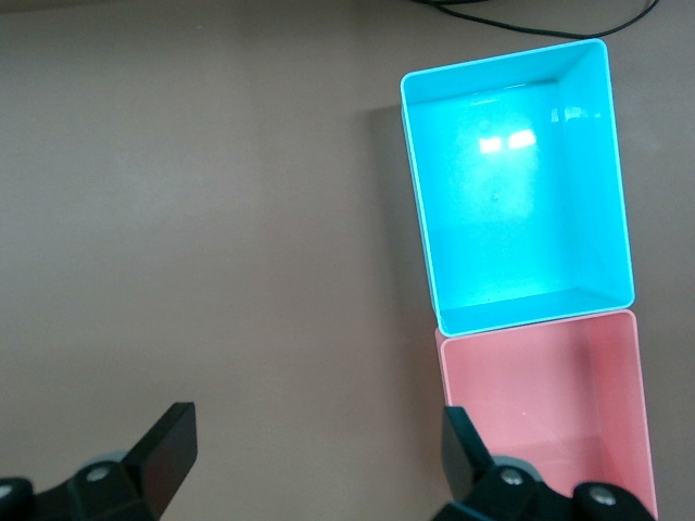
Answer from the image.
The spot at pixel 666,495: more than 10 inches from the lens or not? yes
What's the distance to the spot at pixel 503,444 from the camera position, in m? The spot at pixel 503,444 sits about 0.628 meters away.
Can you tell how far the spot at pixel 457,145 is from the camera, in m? Close to 0.596 meters.
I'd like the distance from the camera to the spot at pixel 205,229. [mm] Roughly 614 millimeters.
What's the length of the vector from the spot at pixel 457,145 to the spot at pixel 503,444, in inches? My estimate is 17.6 inches.
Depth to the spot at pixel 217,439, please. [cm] The camera is 63.9 centimeters from the spot at pixel 217,439.
